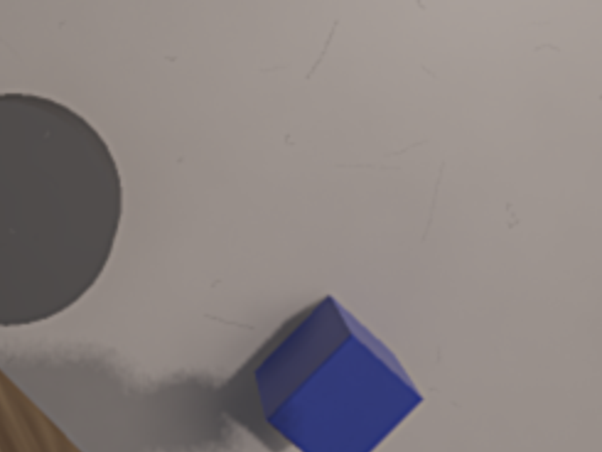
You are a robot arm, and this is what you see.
distance camera the block at (x=335, y=389)
Report lengths in millimeters. -> around 274 millimetres
Depth of the cap at (x=3, y=210) from the viewer? Report lengths in millimeters. -> around 268 millimetres
does pixel (x=342, y=445) sit further than 400 millimetres away from the lens
Write 1 for yes and 0 for no. -> 0
What's the depth of pixel (x=502, y=281) in this frame? Report lengths in millimeters. -> around 317 millimetres
What is the distance between the camera and pixel (x=318, y=350)? Report lengths in millimeters. -> around 283 millimetres
How far into the scene is pixel (x=330, y=256), counting from the camera? Report lengths in millimeters. -> around 310 millimetres
The block at (x=335, y=389) to the cap at (x=3, y=210), how far? Report lengths in millimeters. -> around 98 millimetres
